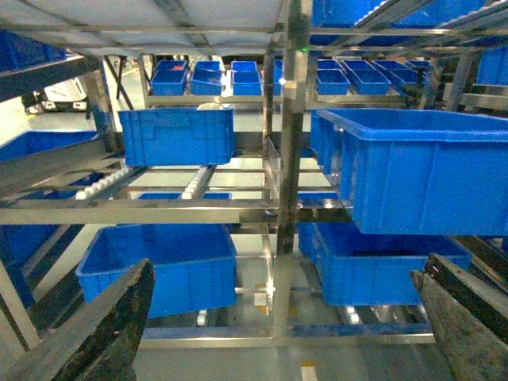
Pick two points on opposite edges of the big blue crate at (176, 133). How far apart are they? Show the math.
Actual size ≈ 16.5 cm
Endpoints: (176, 108), (177, 164)
Size in pixels = √((177 - 176)² + (164 - 108)²) = 56 px
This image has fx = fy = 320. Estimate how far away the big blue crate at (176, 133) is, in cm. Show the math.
Distance from the camera = focal length · actual size / size in pixels = 320 · 16.5 / 56 = 94.3 cm
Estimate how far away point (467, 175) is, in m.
0.492
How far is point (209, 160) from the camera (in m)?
0.976
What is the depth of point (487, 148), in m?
0.474
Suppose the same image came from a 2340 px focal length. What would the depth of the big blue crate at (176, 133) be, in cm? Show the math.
Distance from the camera = focal length · actual size / size in pixels = 2340 · 16.5 / 56 = 689.5 cm
